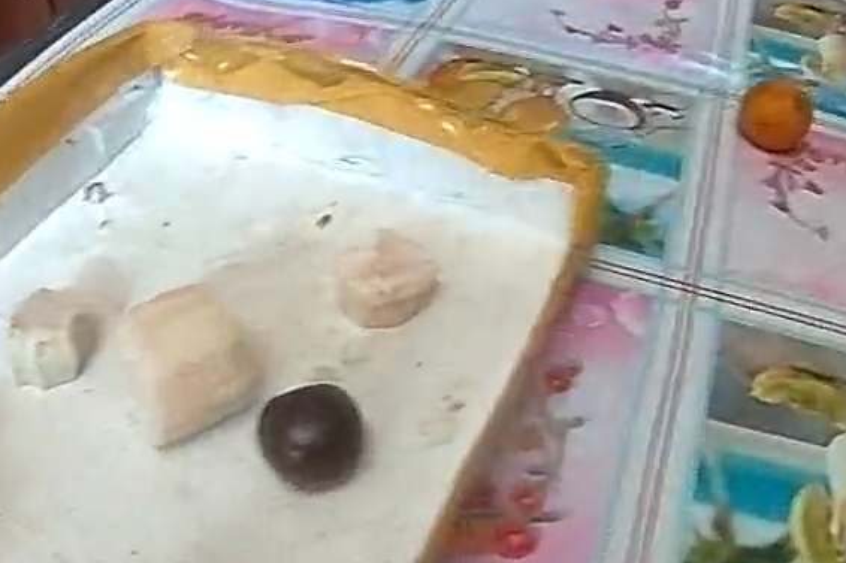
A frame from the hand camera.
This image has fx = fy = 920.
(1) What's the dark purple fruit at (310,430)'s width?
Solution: 2.7 cm
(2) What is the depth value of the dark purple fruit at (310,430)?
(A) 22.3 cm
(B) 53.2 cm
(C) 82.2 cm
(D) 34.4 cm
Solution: (A)
